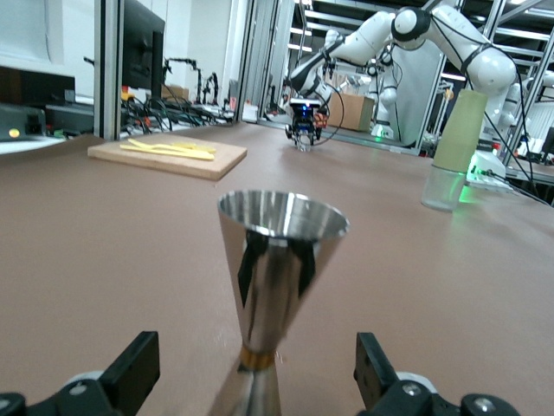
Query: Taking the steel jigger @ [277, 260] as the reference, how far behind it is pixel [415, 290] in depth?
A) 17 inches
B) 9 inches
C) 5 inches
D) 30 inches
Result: B
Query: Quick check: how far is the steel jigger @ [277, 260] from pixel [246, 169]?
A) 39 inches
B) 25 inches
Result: B
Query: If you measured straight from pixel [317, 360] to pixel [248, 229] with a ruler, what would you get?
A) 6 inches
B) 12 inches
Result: A
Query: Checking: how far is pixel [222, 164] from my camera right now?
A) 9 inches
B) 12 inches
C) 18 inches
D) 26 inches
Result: D
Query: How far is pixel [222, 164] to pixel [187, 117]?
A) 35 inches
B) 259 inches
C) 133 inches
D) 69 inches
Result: A
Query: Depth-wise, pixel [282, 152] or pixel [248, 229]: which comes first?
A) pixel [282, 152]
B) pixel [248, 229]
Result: B
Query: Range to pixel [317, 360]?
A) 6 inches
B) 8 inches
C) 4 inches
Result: B
